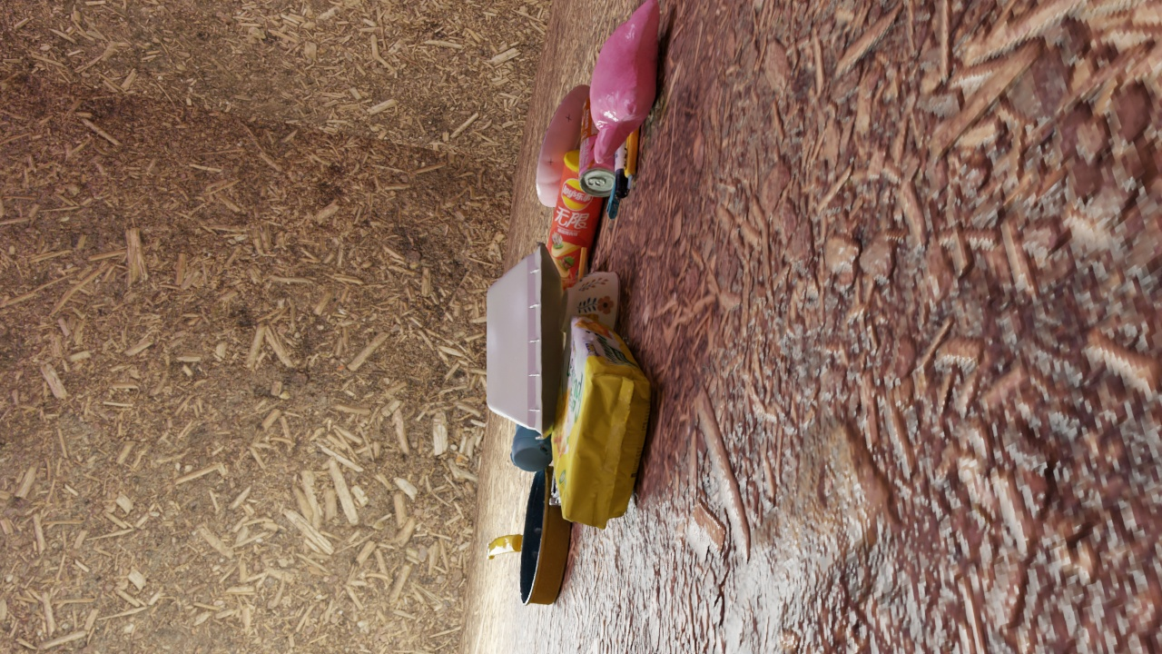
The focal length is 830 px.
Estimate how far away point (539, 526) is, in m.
1.203
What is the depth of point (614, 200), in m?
1.096
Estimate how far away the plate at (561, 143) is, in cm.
127.8
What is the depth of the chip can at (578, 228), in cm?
124.9
